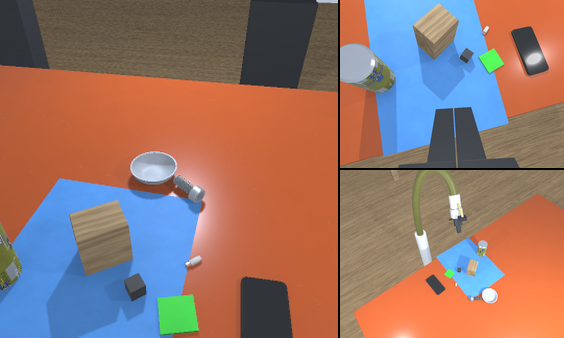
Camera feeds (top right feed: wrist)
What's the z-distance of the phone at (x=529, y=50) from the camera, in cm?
38.6 centimetres.

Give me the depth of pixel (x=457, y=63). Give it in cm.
36.0 centimetres.

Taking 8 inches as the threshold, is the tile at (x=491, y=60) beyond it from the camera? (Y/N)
Y.

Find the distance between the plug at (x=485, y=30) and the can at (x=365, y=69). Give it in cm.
31.7 centimetres.

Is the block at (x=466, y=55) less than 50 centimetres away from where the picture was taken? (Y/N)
Y.

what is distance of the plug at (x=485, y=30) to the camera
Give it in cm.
38.3 centimetres.

